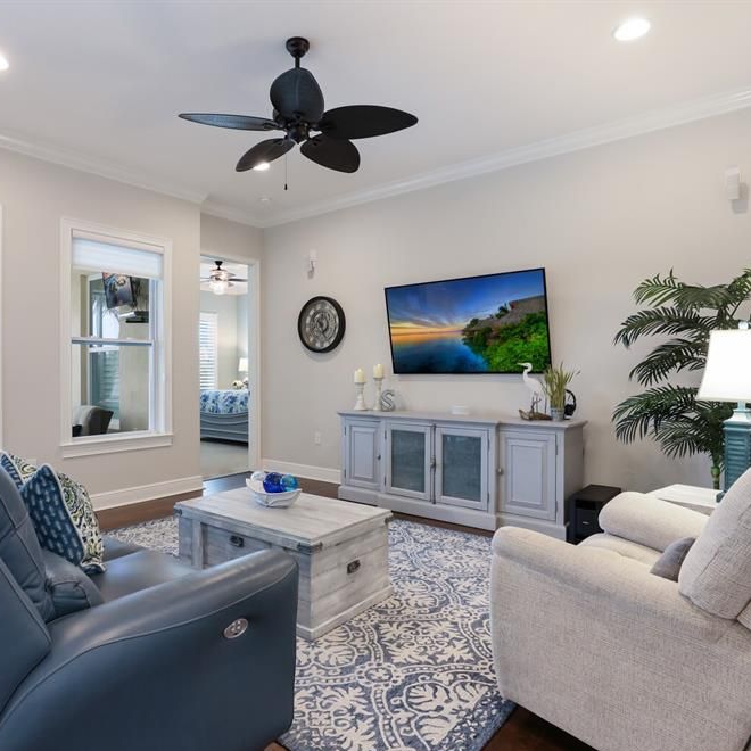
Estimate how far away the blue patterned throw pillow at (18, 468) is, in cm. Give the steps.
Edge pixels: (1, 455), (31, 477)
True size: about 12.7 cm
Apparent size = sqrt((31 - 1)^2 + (477 - 455)^2) = 37 px
Focal length: about 550 px
Distance = focal length * true size / apparent size = 550 * 12.7 / 37 = 188.8 cm
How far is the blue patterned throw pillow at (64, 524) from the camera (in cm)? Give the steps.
Edge pixels: (44, 464), (89, 573)
True size: about 34.5 cm
Apparent size = sqrt((89 - 44)^2 + (573 - 464)^2) = 118 px
Distance = focal length * true size / apparent size = 550 * 34.5 / 118 = 160.8 cm
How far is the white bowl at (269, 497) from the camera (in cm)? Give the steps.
Edge pixels: (246, 489), (298, 499)
True size: about 26.8 cm
Apparent size = sqrt((298 - 246)^2 + (499 - 489)^2) = 53 px
Distance = focal length * true size / apparent size = 550 * 26.8 / 53 = 278.1 cm
